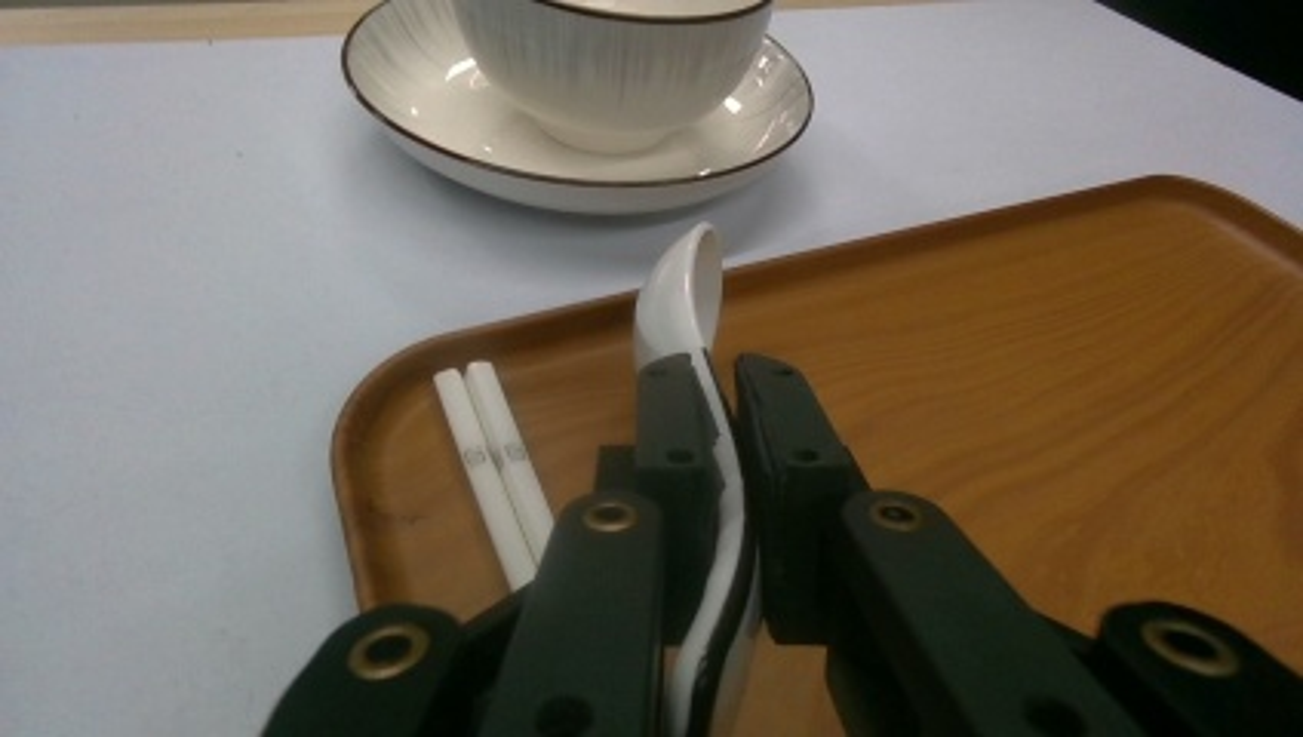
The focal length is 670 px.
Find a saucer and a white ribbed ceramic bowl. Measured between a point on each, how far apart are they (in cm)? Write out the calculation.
Saucer: pixel (453, 124), depth ≈ 26.8 cm
White ribbed ceramic bowl: pixel (616, 69), depth ≈ 20.4 cm
Difference in the image plane ≈ 6.9 cm
Depth difference = 26.8 - 20.4 = 6.4 cm
Total distance = √(difference in the image plane² + depth difference²) = √(6.9² + 6.4²) = 9.4 cm
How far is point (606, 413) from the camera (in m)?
0.181
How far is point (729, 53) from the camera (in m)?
0.210
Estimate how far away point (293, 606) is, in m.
0.140
